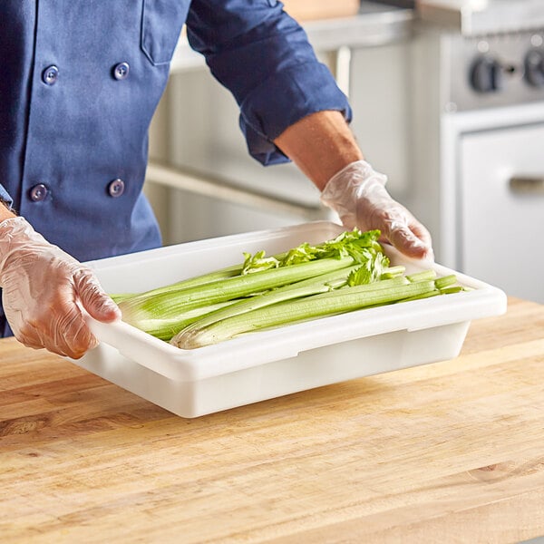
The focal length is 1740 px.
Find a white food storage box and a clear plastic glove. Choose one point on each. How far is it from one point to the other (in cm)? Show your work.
White food storage box: pixel (280, 344), depth ≈ 194.8 cm
Clear plastic glove: pixel (375, 209), depth ≈ 241.1 cm
Offset in the image plane ≈ 21.4 cm
Depth offset = 241.1 − 194.8 = 46.3 cm
Total distance = √(offset in the image plane² + depth offset²) = √(21.4² + 46.3²) = 51.0 cm
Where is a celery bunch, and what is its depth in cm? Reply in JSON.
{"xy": [278, 291], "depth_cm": 207.8}
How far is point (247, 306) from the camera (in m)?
2.030
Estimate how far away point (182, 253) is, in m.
2.270
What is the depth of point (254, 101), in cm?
259.9
